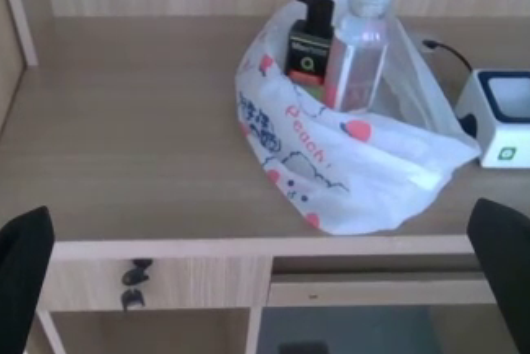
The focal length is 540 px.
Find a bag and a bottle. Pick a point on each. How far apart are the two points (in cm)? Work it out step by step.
Bag: pixel (359, 167), depth ≈ 49.0 cm
Bottle: pixel (359, 39), depth ≈ 49.3 cm
Offset in the image plane ≈ 11.8 cm
Depth offset = 49.3 - 49.0 = 0.3 cm
Total distance = sqrt(offset in the image plane^2 + depth offset^2) = sqrt(11.8^2 + 0.3^2) = 11.8 cm
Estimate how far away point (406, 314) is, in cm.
122.4
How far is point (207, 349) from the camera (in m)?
1.031
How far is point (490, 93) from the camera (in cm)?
58.7
